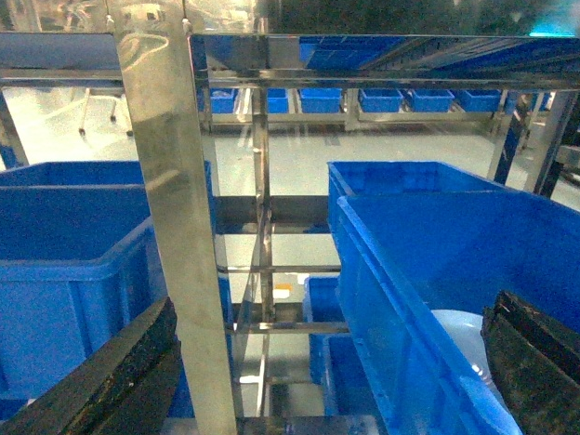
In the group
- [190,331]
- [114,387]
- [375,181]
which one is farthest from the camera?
[375,181]

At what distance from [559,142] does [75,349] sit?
1067mm

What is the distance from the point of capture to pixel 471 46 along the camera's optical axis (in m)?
0.294

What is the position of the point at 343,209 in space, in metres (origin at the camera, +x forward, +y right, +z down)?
(0.534, 0.076, -0.011)

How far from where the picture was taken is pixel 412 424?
1.055ft

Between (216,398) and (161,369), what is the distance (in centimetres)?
25.4

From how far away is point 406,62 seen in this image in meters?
0.489

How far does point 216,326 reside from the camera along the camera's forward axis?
0.273m

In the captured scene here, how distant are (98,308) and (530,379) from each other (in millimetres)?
393

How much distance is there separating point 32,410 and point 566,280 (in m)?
0.651

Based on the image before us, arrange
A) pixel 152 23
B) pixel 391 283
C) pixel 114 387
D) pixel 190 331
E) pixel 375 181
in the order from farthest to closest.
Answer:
pixel 375 181
pixel 391 283
pixel 190 331
pixel 152 23
pixel 114 387

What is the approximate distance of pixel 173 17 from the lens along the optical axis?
0.179 meters

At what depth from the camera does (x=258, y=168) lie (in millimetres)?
999

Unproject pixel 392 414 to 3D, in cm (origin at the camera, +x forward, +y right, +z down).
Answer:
(35.7, 10.0, 19.2)

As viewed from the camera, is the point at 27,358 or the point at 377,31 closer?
the point at 377,31

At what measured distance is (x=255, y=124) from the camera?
960 mm

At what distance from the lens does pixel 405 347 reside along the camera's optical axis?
0.323m

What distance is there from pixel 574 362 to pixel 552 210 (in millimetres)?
600

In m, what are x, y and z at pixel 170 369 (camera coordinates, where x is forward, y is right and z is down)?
(0.096, -0.030, 0.039)

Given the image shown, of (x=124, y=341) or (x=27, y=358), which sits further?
(x=27, y=358)

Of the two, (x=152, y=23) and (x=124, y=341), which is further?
(x=152, y=23)

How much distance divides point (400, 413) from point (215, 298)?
0.741 feet

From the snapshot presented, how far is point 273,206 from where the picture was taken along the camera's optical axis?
42.74 inches
